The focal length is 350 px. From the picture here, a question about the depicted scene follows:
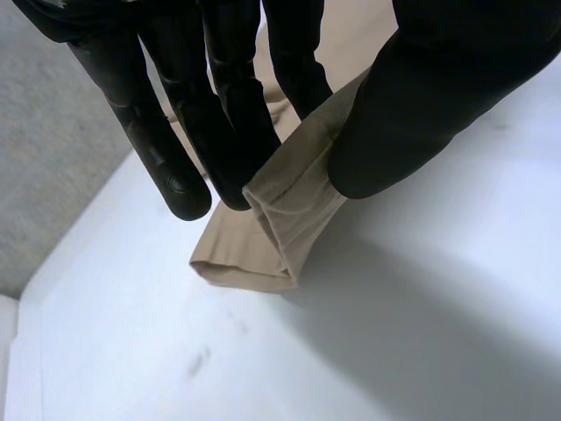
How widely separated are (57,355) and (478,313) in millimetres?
490

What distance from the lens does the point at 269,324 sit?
0.813 feet

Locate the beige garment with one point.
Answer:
(290, 210)

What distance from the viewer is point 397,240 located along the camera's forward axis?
8.64 inches

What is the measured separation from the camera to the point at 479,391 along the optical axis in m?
0.16

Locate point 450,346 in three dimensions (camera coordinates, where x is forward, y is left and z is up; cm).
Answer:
(17.3, -8.6, -6.8)

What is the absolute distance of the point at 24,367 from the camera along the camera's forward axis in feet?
1.60

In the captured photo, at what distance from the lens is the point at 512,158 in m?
0.20

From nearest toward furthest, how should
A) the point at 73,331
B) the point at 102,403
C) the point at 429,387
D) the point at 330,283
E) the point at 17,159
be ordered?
the point at 429,387, the point at 330,283, the point at 102,403, the point at 73,331, the point at 17,159

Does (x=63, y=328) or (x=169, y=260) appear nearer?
(x=169, y=260)

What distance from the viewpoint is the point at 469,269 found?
7.36 inches

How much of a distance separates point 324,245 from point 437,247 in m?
0.08

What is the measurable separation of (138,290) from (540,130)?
39.2 centimetres

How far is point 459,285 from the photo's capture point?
7.31 inches

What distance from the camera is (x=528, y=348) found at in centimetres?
15.6

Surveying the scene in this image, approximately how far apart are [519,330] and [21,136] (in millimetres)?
772

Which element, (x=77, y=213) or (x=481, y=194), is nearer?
(x=481, y=194)

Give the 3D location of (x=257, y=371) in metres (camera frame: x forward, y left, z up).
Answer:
(0.233, 0.016, -0.107)
